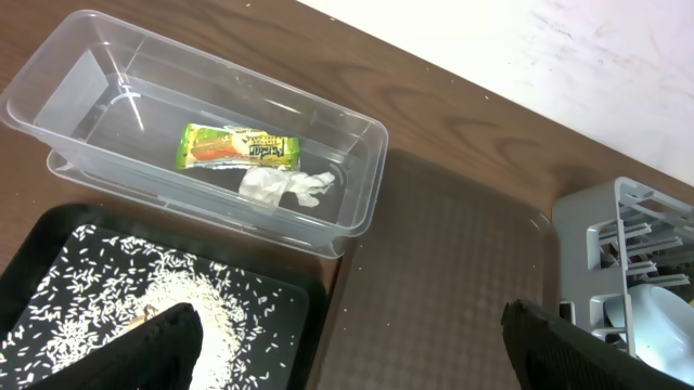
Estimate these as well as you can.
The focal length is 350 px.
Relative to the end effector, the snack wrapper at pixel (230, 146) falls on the left.
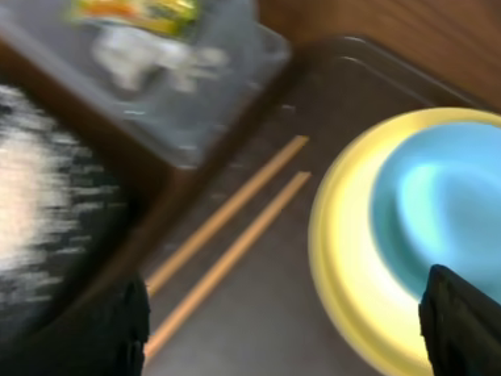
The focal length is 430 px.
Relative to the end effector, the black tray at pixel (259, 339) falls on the left.
